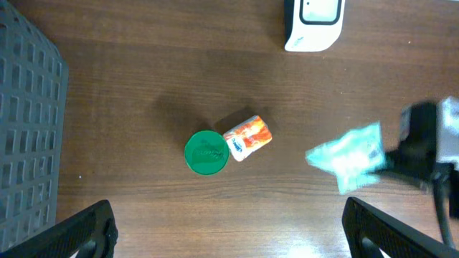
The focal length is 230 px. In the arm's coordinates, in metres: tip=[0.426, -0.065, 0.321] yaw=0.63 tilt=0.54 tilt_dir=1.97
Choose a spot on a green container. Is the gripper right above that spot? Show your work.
Green container: at (206, 147)
Going straight down, the gripper lands at: (205, 163)
Offset right in the image ≈ 0.000 m
Offset up in the image ≈ 0.022 m
Image right, in the arm's axes = (cos(yaw), sin(yaw)) = (cos(0.63), sin(0.63)) = (0.808, 0.589)
Image up, in the arm's axes = (-sin(yaw), cos(yaw)) = (-0.589, 0.808)
Move = offset right * image right + offset up * image up = 0.000 * (0.808, 0.589) + 0.022 * (-0.589, 0.808) = (-0.013, 0.018) m
Target = tip + move = (0.426, -0.065) + (-0.013, 0.018) = (0.413, -0.047) m
Distance to move = sqrt((-0.013)^2 + 0.018^2) = 0.022 m
Lined up (within 0.02 m)? 0.022 >= 0.02, so no
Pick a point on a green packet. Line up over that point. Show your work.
Green packet: at (349, 157)
Going straight down, the gripper lands at: (205, 163)
Offset right in the image ≈ 0.160 m
Offset up in the image ≈ 0.014 m
Image right, in the arm's axes = (cos(yaw), sin(yaw)) = (cos(0.63), sin(0.63)) = (0.808, 0.589)
Image up, in the arm's axes = (-sin(yaw), cos(yaw)) = (-0.589, 0.808)
Move = offset right * image right + offset up * image up = 0.160 * (0.808, 0.589) + 0.014 * (-0.589, 0.808) = (0.121, 0.106) m
Target = tip + move = (0.426, -0.065) + (0.121, 0.106) = (0.547, 0.041) m
Distance to move = sqrt(0.121^2 + 0.106^2) = 0.161 m
Already lined up (within 0.02 m)? 0.161 >= 0.02, so no
